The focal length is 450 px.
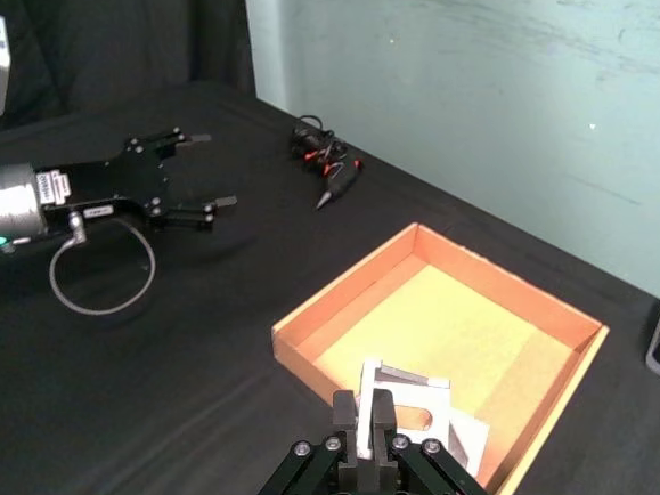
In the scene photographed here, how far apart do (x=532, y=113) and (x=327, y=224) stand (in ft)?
1.430

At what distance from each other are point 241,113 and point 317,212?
295mm

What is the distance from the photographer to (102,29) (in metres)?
0.732

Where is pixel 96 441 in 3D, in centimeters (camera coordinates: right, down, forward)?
(-16.9, 14.1, 32.2)

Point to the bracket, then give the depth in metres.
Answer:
[407, 388], 0.160 metres

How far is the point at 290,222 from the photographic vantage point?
52.5 centimetres

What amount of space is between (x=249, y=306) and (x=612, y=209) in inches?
23.92

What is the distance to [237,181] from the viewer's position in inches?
22.98

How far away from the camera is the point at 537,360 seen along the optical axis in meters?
0.392

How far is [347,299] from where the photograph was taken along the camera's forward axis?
16.68 inches

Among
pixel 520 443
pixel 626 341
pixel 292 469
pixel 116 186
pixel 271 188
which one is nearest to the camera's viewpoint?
pixel 292 469

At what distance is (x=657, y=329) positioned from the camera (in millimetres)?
421

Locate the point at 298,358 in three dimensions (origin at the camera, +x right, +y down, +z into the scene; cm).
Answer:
(-2.5, 8.7, 35.2)

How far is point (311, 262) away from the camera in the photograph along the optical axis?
0.476 metres

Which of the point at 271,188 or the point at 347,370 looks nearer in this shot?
the point at 347,370

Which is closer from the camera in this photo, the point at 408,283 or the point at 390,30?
the point at 408,283

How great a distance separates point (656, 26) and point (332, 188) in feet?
1.529

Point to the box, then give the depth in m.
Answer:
[339,300], 0.413 m

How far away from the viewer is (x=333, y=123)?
1.090 m
